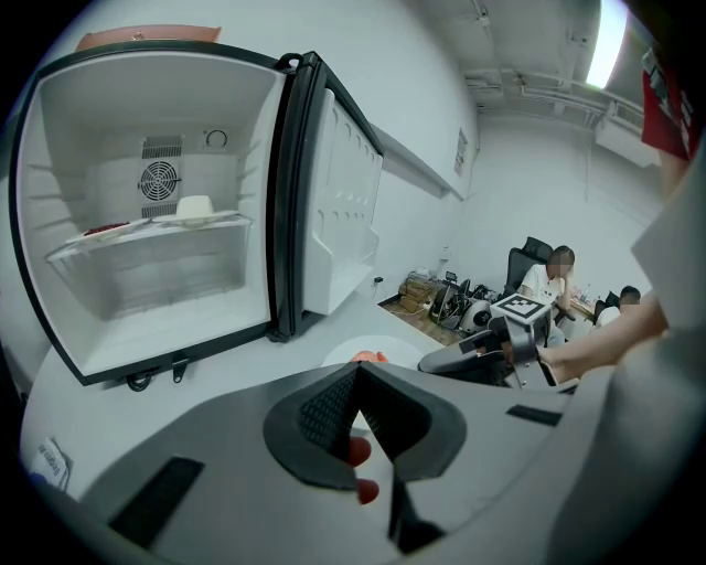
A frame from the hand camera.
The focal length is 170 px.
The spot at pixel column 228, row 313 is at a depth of 276 mm.
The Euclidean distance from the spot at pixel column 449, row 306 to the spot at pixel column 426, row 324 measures 387 mm.
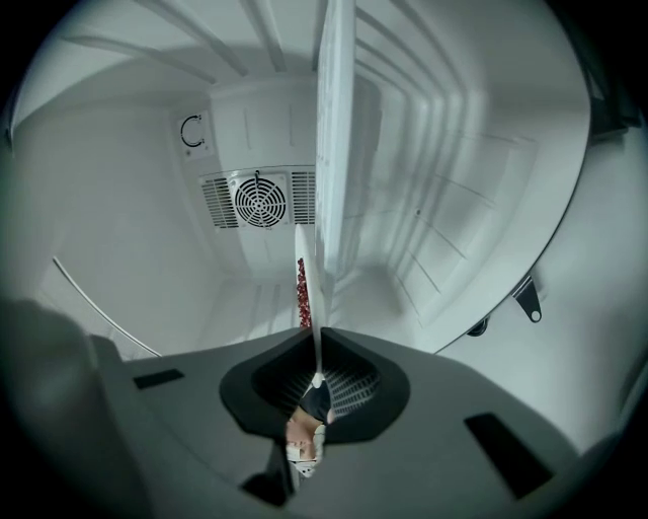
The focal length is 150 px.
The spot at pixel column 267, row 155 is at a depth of 185 mm.
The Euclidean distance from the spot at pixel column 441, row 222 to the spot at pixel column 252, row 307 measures 348 mm.
